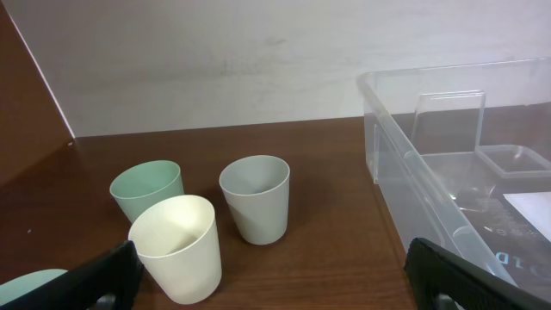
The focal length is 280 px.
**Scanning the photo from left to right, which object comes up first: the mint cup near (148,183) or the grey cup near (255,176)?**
the mint cup

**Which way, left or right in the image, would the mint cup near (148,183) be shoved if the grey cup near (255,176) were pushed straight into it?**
left

